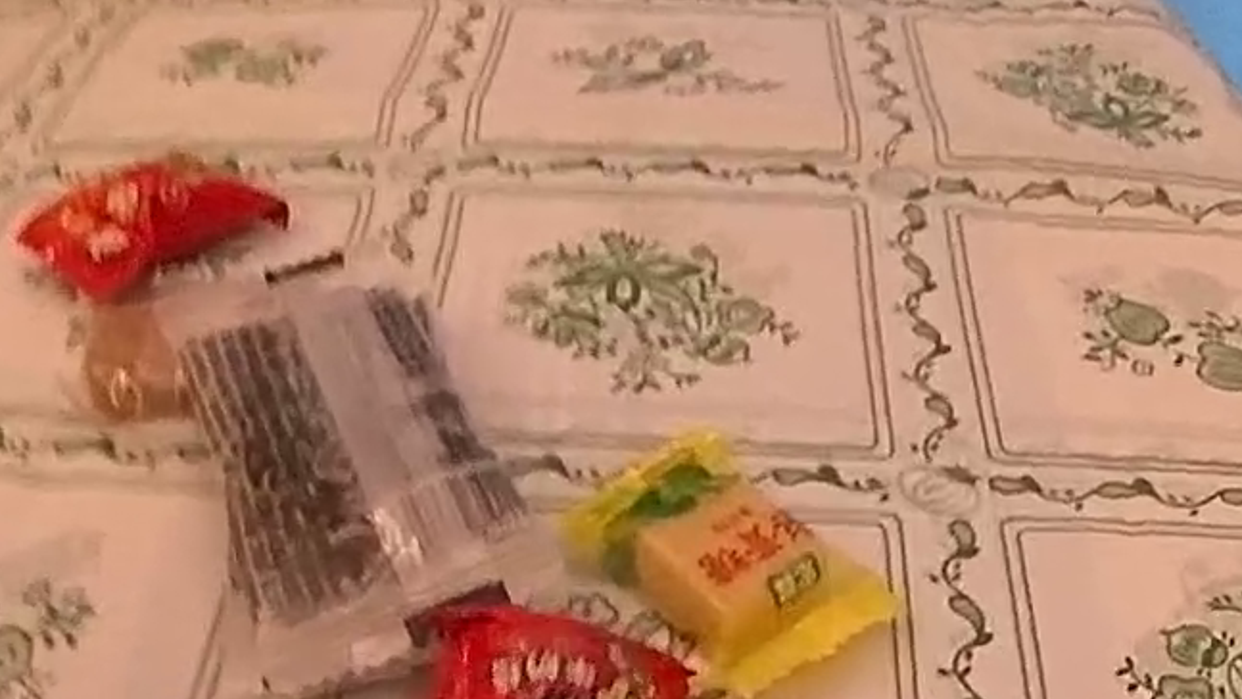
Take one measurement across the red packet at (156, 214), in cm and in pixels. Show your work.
Real size ≈ 4.2 cm
Opposite edges: (47, 264), (236, 179)
Apparent size = √((236 − 47)² + (264 − 179)²) = 207 px
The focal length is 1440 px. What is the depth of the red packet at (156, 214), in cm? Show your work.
Distance from the camera = focal length × real size / apparent size = 1440 × 4.2 / 207 = 29.2 cm
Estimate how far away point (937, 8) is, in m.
0.350
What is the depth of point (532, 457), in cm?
24.2
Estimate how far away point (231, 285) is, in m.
0.262
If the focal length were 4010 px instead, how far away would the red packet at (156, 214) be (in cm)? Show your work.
Distance from the camera = focal length × real size / apparent size = 4010 × 4.2 / 207 = 81.4 cm
